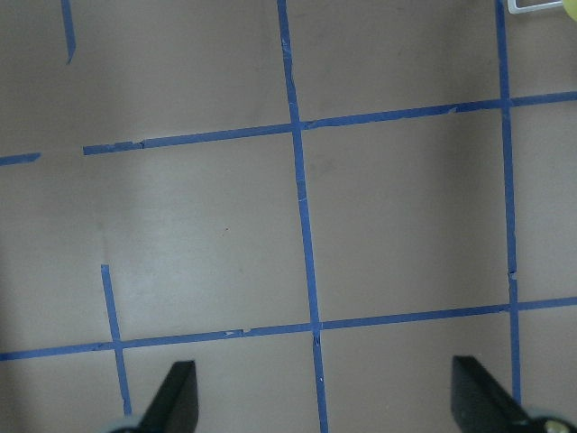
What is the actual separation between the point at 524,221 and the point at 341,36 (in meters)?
0.30

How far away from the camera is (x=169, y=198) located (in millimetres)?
494

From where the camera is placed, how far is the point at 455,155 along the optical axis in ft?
1.57

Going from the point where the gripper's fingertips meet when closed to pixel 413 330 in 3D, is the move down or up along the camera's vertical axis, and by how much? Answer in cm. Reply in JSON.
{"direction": "down", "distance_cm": 8.0}

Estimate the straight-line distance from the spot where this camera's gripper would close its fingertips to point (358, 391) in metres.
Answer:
0.40

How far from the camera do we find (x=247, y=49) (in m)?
0.47

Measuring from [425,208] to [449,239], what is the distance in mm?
46

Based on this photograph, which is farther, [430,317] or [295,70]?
[430,317]

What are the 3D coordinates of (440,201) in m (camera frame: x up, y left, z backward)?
(0.017, -0.174, -0.486)

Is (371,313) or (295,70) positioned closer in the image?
(295,70)

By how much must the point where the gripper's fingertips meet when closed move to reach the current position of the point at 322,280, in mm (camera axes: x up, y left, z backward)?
(-19, -26, -341)

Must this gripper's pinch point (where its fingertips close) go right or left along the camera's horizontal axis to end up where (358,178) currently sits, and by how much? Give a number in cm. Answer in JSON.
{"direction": "right", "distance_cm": 6.7}

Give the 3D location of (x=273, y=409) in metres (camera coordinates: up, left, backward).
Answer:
(-0.240, 0.021, -0.522)

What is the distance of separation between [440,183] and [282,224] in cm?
18.8

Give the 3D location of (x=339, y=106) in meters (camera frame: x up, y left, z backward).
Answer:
(0.124, -0.056, -0.476)

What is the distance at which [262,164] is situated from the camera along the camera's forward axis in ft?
1.59

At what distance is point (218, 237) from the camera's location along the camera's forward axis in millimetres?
498

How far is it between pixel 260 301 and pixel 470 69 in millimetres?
359

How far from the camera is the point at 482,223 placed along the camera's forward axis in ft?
1.60

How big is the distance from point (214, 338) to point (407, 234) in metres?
0.26

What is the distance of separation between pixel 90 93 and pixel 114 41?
65 mm

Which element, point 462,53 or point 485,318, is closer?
point 462,53

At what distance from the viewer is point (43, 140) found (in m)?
0.49

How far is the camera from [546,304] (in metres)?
0.50

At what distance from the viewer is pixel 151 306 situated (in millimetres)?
510
